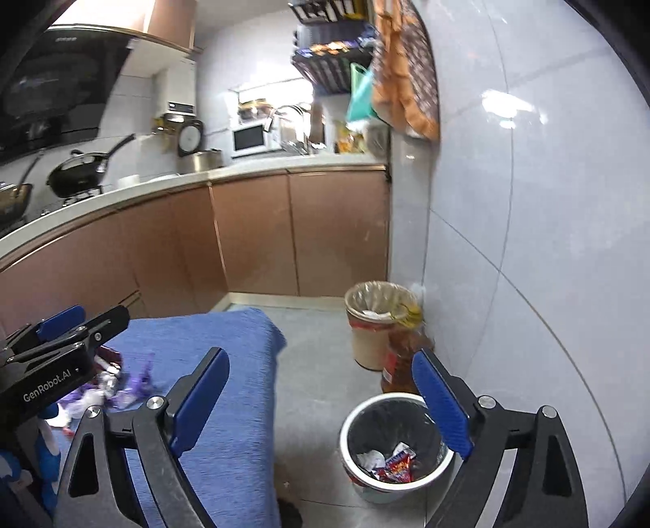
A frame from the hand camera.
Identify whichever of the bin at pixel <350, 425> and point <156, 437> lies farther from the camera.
Probably the bin at pixel <350, 425>.

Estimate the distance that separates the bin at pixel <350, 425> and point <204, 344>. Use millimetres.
Straight line: 343 mm.

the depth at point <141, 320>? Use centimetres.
Somewhere near 49.9 cm.

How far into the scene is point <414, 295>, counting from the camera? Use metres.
About 0.925 m from the camera.

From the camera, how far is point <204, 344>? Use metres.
Point <204, 344> sits about 0.431 m away.

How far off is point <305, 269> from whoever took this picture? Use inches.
That's 50.3 in.

